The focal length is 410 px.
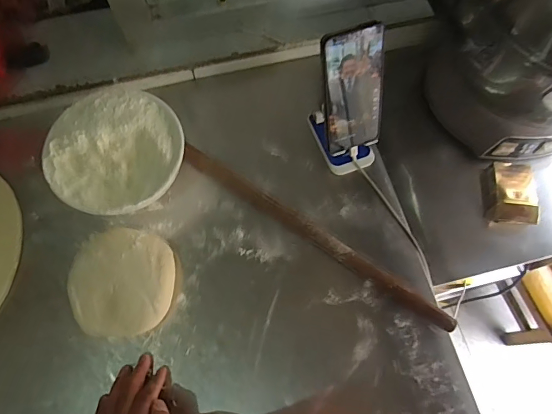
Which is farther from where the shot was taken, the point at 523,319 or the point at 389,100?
the point at 523,319

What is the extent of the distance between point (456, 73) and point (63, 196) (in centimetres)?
57.2

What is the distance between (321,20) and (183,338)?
0.527 meters

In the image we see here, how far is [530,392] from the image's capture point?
1.547 metres

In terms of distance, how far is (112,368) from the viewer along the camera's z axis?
1.683 ft

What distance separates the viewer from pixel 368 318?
1.743 ft

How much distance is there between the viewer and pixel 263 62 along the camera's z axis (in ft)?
2.140

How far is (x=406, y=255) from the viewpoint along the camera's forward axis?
55.4 centimetres

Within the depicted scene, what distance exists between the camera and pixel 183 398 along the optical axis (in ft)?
1.651

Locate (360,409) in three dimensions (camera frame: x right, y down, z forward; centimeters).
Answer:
(10.1, 24.1, 49.5)

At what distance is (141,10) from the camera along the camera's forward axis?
1.925ft

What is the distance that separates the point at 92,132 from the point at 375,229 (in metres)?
0.396

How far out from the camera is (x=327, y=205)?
0.580 meters

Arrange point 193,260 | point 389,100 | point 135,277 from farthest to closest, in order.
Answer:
1. point 389,100
2. point 193,260
3. point 135,277

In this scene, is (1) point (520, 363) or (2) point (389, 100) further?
(1) point (520, 363)

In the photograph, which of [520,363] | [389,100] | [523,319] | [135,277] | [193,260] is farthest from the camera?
[520,363]

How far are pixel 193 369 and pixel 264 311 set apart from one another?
0.113m

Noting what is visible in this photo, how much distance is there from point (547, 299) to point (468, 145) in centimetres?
66.4

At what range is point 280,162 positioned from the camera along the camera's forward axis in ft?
1.998

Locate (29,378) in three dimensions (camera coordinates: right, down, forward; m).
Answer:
(-0.308, 0.215, 0.515)

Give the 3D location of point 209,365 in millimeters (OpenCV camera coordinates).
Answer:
(-83, 199, 518)

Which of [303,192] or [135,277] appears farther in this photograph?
[303,192]

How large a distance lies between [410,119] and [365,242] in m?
0.288
